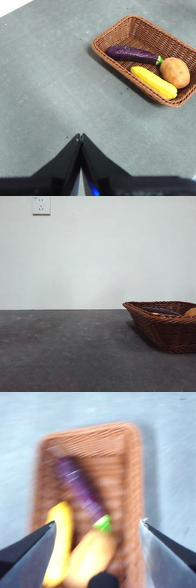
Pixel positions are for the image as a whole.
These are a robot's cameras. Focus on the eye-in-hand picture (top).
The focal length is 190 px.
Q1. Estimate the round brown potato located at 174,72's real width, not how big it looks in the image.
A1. For the round brown potato located at 174,72, the width is 3.4 inches.

